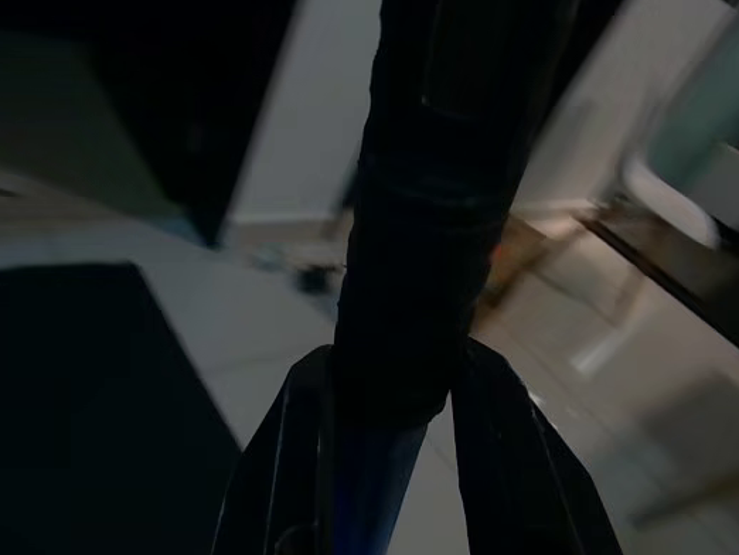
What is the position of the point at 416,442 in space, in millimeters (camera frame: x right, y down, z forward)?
(9, 32, 111)

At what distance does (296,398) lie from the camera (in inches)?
3.34

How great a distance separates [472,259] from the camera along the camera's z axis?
0.08m

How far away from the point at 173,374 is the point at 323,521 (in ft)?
3.20

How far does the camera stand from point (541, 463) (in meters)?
0.07

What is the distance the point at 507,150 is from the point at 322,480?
0.160 ft

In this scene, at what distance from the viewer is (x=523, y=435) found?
79 mm

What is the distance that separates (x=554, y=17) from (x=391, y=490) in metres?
0.09

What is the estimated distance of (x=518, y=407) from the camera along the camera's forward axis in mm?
84

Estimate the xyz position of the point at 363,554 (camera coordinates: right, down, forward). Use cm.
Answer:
(-0.1, 5.6, 11.7)

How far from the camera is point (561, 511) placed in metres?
0.07

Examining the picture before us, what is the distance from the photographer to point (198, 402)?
96.1 centimetres

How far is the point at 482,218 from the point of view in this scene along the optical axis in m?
0.08

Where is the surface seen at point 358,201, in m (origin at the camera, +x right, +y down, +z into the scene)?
(-0.002, -0.011, 0.081)

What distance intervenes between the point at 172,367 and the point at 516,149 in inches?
39.19

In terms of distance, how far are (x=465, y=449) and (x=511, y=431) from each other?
0.036 feet

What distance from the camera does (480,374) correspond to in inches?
3.66
